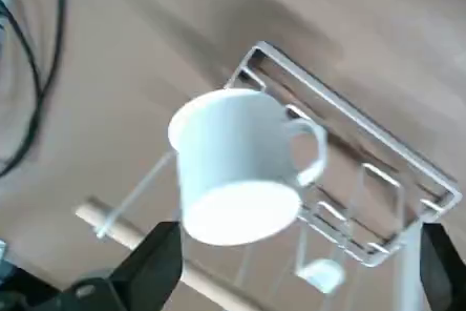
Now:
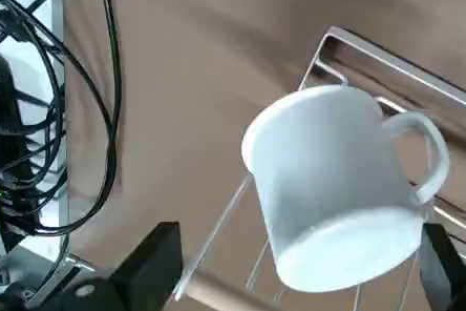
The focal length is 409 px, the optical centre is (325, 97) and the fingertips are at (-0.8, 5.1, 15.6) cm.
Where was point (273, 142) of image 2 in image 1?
[197, 125]
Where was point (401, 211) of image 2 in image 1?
[284, 186]
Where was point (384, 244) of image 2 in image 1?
[266, 208]
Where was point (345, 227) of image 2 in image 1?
[239, 190]
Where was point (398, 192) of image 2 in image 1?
[281, 172]
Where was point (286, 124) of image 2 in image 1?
[209, 113]
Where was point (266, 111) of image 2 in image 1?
[193, 101]
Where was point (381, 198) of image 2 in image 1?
[268, 174]
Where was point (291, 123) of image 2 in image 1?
[213, 113]
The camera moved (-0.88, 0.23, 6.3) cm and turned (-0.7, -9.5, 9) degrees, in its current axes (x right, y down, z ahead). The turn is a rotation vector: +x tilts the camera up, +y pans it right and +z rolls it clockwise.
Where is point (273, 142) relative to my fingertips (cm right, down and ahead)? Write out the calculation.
Match in image 1: (197, 125)
Lens distortion: small
Without the rotation = (197, 125) rotated by (0.7, 9.5, -9) degrees = (273, 133)
Disparity in y = 133 - 142 = -9 px, too small to triangulate
Depth by eye ≈ 18.6 cm
Right of the camera = (x - centre x) * depth / focal length = (273 - 325) * 18.6 / 409 = -2.4 cm
Down from the camera = (y - centre y) * depth / focal length = (142 - 97) * 18.6 / 409 = 2.0 cm
Offset = (right, down, depth) - fingertips = (-2.4, 2.0, 18.6) - (-0.8, 5.1, 15.6) = (-1.6, -3.1, 3.0) cm
Is that point where the fingertips would close? no
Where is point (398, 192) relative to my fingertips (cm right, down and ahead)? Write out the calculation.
Match in image 1: (281, 172)
Lens distortion: small
Without the rotation = (281, 172) rotated by (0.7, 9.5, -9) degrees = (361, 167)
Disparity in x = 361 - 398 = -37 px
Pixels from centre = 361 - 325 = 36 px
Depth = (focal length * move right - pixels from centre * move ahead) / disparity = (409 * (-0.88) - 36 * 6.3) / (-37) = (-359.92 - 226.8) / (-37) = -586.72 / (-37) = 15.9 cm
Right of the camera = (x - centre x) * depth / focal length = (398 - 325) * 15.9 / 409 = 2.8 cm
Down from the camera = (y - centre y) * depth / focal length = (192 - 97) * 15.9 / 409 = 3.7 cm
Offset = (right, down, depth) - fingertips = (2.8, 3.7, 15.9) - (-0.8, 5.1, 15.6) = (3.6, -1.4, 0.3) cm
Is that point where the fingertips would close? maybe
